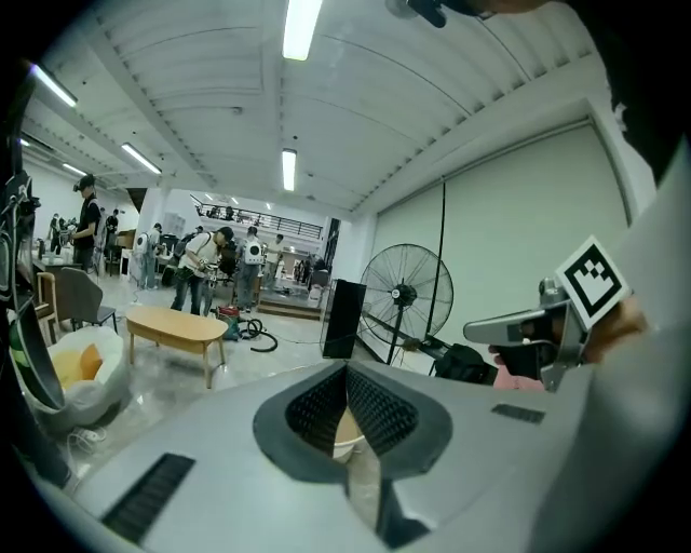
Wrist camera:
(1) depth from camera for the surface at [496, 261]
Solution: Somewhere near 3.8ft.
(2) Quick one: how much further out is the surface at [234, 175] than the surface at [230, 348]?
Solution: About 4.3ft further away.
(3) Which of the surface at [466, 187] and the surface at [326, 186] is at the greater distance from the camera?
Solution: That would be the surface at [326, 186].
